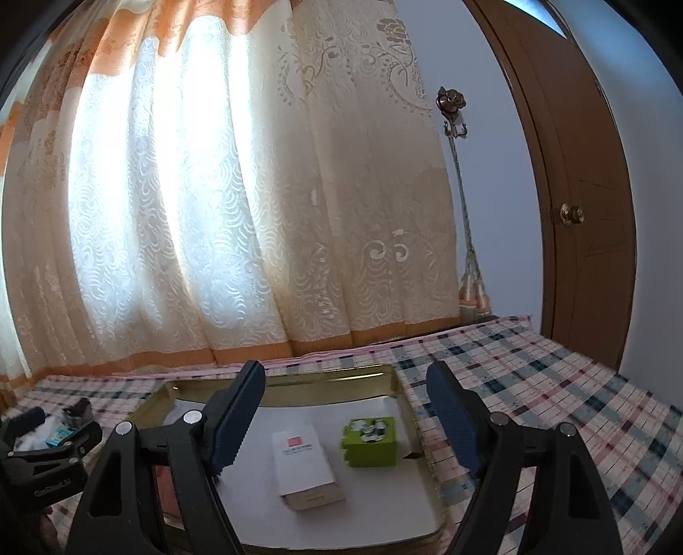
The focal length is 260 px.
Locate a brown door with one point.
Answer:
(567,213)

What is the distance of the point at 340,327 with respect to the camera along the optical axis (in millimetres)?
433

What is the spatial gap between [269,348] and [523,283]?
598 millimetres

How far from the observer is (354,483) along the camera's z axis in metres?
0.168

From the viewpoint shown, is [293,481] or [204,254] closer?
[293,481]

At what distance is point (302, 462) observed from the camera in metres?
0.169

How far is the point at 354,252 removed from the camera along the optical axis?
1.313ft

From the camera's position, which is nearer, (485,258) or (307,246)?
(307,246)

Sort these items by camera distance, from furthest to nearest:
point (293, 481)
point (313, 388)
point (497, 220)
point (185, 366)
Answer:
point (497, 220) → point (185, 366) → point (313, 388) → point (293, 481)

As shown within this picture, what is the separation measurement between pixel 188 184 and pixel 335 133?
24.3 centimetres

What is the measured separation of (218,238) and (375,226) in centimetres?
24.0

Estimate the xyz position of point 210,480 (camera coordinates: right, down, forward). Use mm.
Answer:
(-34, 47, 48)

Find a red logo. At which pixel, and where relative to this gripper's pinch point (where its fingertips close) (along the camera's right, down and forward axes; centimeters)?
(294,442), offset (-4.3, 8.8, 6.4)

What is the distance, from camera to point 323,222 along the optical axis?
38.2 cm

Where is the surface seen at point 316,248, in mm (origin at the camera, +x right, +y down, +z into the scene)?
(-43, -70, 392)

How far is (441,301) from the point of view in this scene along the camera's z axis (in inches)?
17.74

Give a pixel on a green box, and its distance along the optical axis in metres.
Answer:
[371,439], 0.180 metres

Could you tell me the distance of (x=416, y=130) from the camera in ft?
1.173

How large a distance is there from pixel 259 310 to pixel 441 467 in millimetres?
336

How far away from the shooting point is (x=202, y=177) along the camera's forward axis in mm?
330
